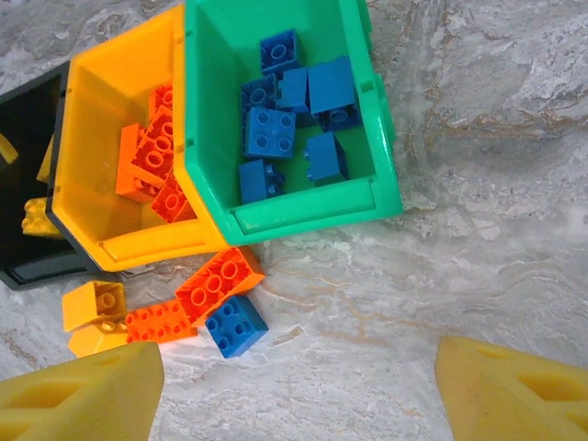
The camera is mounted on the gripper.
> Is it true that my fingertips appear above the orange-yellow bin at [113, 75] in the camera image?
No.
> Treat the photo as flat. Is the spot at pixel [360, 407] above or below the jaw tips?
Below.
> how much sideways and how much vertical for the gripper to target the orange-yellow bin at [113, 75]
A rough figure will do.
Left by 161 millimeters and up by 54 millimeters.
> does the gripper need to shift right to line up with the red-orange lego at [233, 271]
No.
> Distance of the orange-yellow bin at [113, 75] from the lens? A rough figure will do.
315 millimeters.
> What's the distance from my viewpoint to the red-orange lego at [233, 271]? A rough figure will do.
266 millimeters.
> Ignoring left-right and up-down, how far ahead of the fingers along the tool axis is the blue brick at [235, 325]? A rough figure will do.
123 millimeters.
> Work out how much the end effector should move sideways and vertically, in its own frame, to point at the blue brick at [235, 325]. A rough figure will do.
Left by 41 millimeters and down by 98 millimeters.
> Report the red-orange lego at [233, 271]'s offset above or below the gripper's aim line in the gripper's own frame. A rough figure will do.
Down by 76 millimeters.
